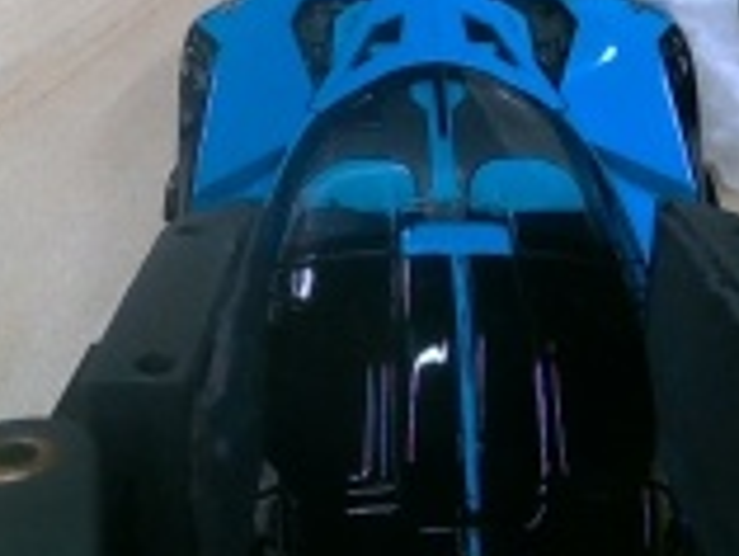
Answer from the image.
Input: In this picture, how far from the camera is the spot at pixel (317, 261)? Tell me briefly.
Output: Approximately 3.8 in.
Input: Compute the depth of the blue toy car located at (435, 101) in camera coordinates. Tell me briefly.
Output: It's 4.6 in away.
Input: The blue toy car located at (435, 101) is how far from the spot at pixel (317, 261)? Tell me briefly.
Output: I'd say 1.2 in.
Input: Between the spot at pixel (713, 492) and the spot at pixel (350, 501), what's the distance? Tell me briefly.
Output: I'd say 1.1 in.
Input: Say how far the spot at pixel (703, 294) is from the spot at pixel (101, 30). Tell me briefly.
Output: Just about 4.5 in.
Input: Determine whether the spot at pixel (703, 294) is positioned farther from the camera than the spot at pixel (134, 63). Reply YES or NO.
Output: NO
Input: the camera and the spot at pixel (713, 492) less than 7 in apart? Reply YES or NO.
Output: YES
